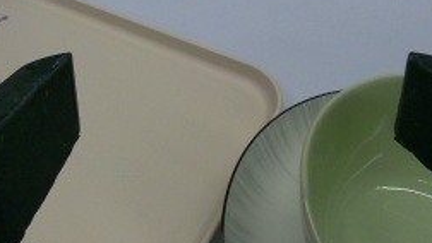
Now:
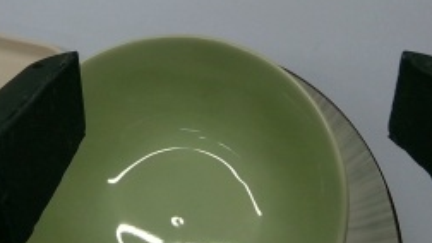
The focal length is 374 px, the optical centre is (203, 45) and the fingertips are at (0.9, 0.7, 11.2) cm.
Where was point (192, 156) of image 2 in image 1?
[412, 198]
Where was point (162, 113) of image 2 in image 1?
[394, 150]
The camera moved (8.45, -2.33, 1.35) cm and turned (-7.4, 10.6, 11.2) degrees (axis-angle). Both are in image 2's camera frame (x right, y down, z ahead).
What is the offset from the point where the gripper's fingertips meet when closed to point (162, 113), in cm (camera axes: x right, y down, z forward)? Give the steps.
In image 1: (394, 150)
Lens distortion: small
Corrected for the turn = (394, 150) rotated by (7.4, -10.6, -11.2) degrees = (321, 65)
Shift in x = 321 - 162 = 159 px
Pixels from centre = 321 - 203 = 118 px
Depth = (focal length · move right - pixels from centre · move ahead) / shift = (374 · 8.45 - 118 · 1.35) / 159 = (3160.3 - 159.3) / 159 = 3001 / 159 = 18.9 cm
Right of the camera = (x - centre x) · depth / focal length = (162 - 203) · 18.9 / 374 = -2.1 cm
Down from the camera = (y - centre y) · depth / focal length = (113 - 45) · 18.9 / 374 = 3.4 cm
Offset = (right, down, depth) - fingertips = (-2.1, 3.4, 18.9) - (0.9, 0.7, 11.2) = (-3.0, 2.7, 7.7) cm
If I closed now, would that point be between the fingertips? no
